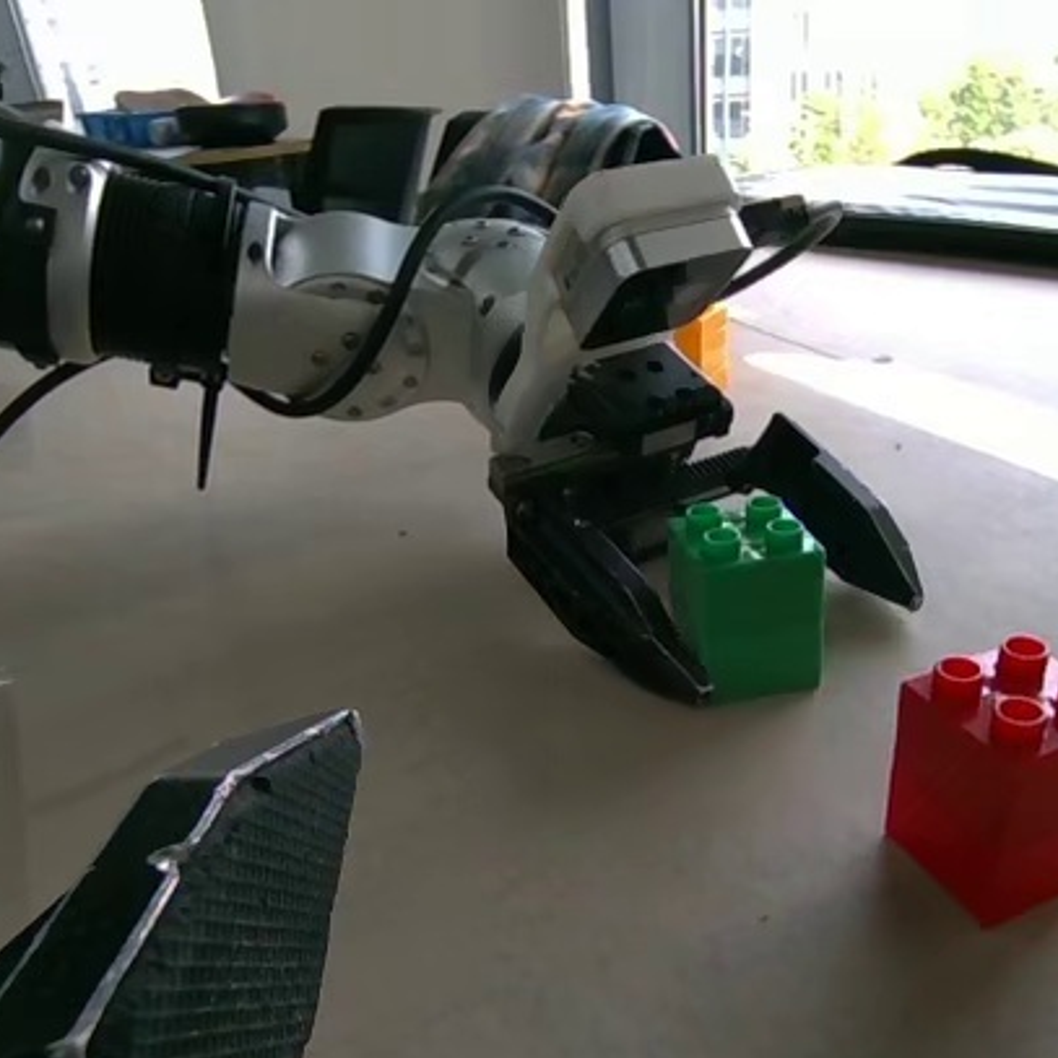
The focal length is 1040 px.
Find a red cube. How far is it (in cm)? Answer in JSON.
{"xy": [1002, 775], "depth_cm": 17.6}
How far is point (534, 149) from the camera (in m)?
1.078
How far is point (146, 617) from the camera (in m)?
0.304
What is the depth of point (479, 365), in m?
0.333
